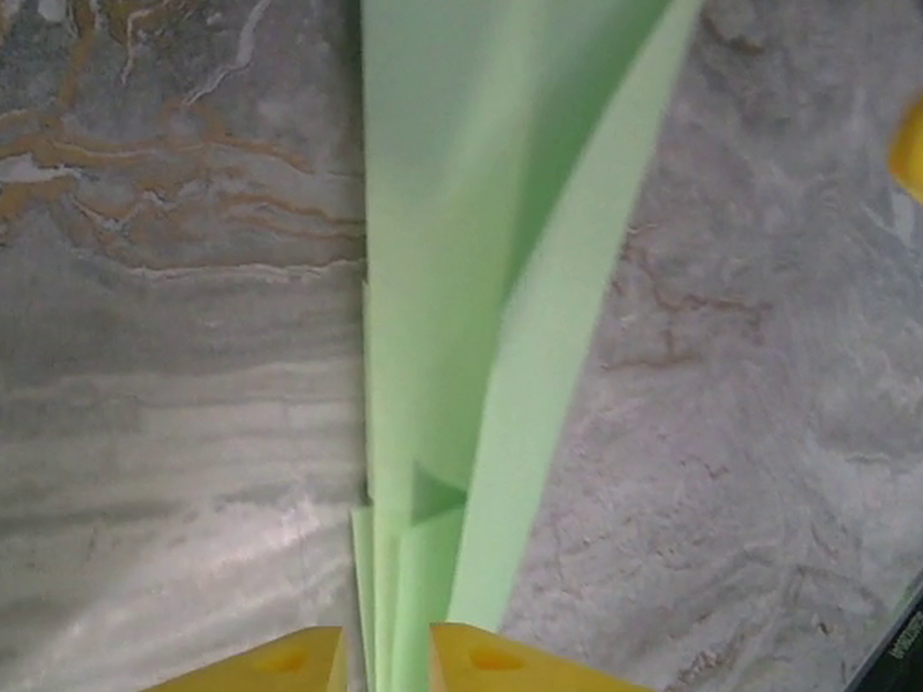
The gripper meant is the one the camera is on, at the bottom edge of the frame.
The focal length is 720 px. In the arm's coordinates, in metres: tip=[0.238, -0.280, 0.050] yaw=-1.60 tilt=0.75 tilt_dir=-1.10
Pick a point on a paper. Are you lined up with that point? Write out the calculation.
Paper: pixel (519, 72)
Where the gripper would land if lowered vertically: (248, 584)
Error right in the image ≈ 0.061 m
Error up in the image ≈ 0.094 m
Image right, in the arm's axes = (cos(yaw), sin(yaw)) = (cos(-1.60), sin(-1.60)) = (-0.029, -1.000)
Image up, in the arm's axes = (-sin(yaw), cos(yaw)) = (1.000, -0.029)
Move = error right · image right + error up · image up = 0.061 · (-0.029, -1.000) + 0.094 · (1.000, -0.029) = (0.092, -0.064) m
New position = tip + move = (0.238, -0.280) + (0.092, -0.064) = (0.330, -0.344) m
Distance to move = √(0.092² + (-0.064)²) = 0.112 m
Lined up (within 0.02 m)? 0.112 ≥ 0.02, so no
